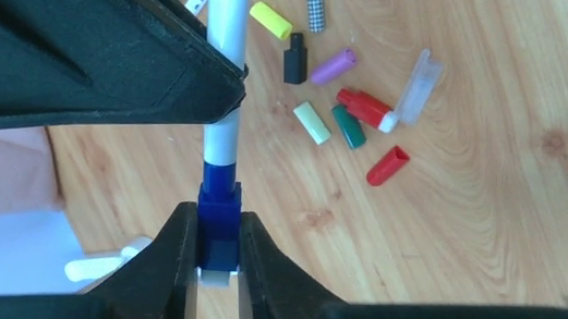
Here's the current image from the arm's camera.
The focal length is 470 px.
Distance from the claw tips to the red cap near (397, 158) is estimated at 18.7 cm.
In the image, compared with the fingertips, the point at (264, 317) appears lower.
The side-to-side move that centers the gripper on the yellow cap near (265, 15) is 2.7 cm right.
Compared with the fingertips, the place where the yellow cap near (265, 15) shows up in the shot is higher.
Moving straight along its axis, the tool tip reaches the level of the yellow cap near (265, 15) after 19.9 cm.
